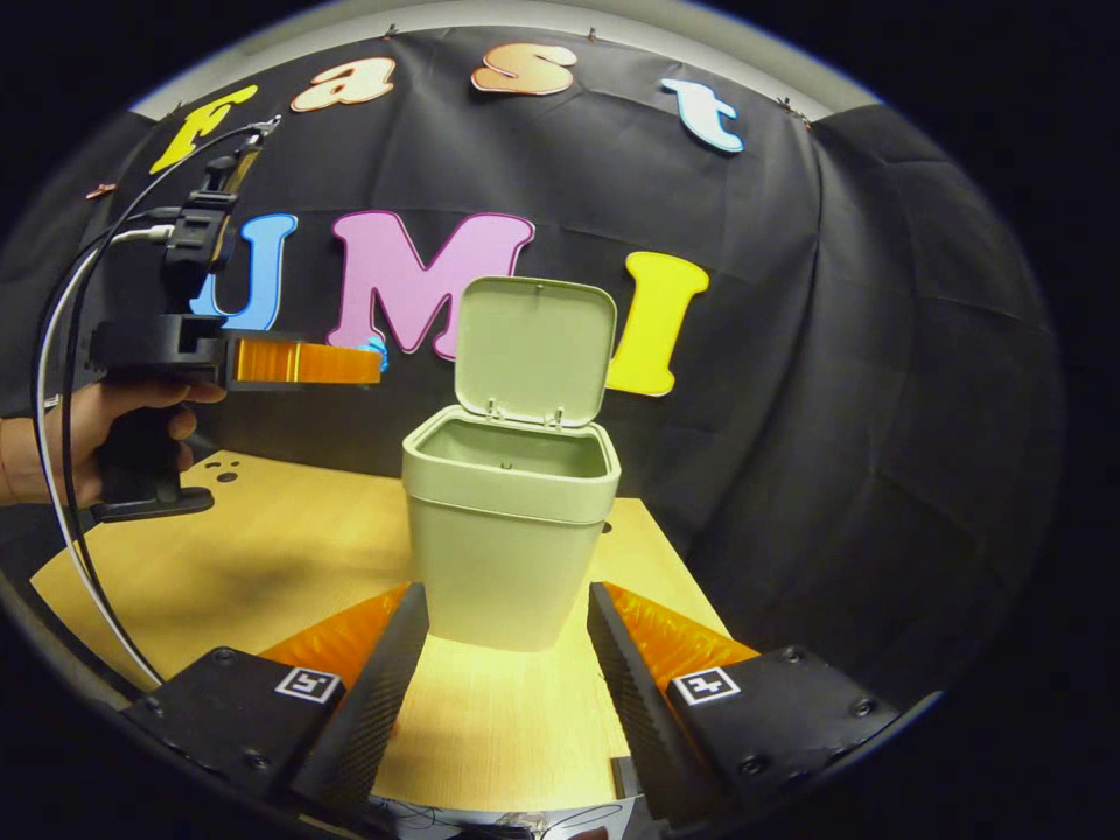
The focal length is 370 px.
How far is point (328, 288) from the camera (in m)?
0.57
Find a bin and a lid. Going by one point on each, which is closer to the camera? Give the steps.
Bin: pixel (532, 429), depth: about 48.3 cm
Lid: pixel (537, 324), depth: about 43.7 cm
Comparison: 43.7 < 48.3
Answer: lid
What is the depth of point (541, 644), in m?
0.37
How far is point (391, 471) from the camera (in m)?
0.79
